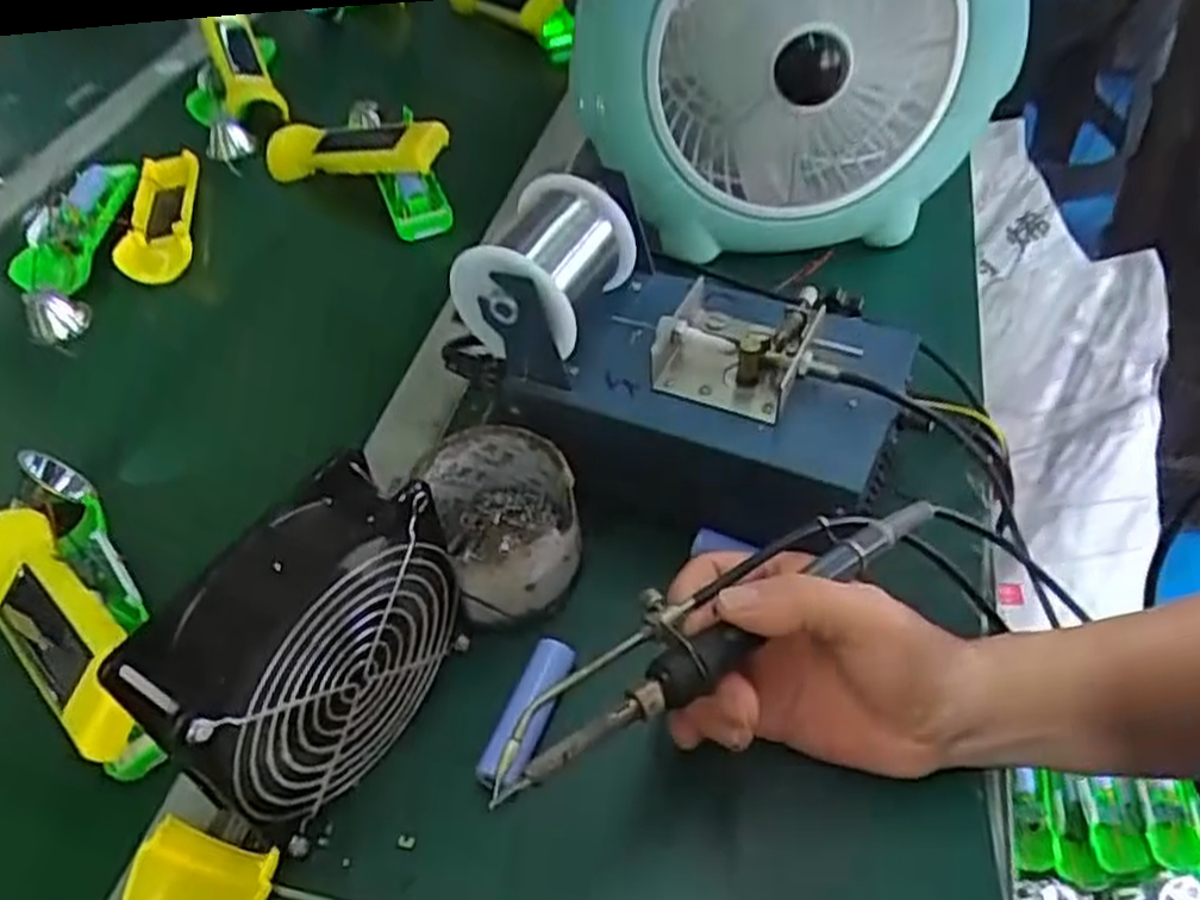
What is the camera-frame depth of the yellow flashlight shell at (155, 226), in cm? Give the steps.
Edge pixels: (187, 149), (141, 284)
Real span parallel to the image plane ≈ 10.8 cm
Apparent span = √((187 − 141)² + (284 − 149)²) = 143 px
Focal length ≈ 900 px
Distance = focal length × real span ÷ apparent span = 900 × 10.8 ÷ 143 = 68.0 cm
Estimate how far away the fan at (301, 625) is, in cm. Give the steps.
Edge pixels: (152, 738), (429, 487)
Real span parallel to the image plane ≈ 14.5 cm
Apparent span = √((429 − 152)² + (738 − 487)²) = 374 px
Distance = focal length × real span ÷ apparent span = 900 × 14.5 ÷ 374 = 34.9 cm
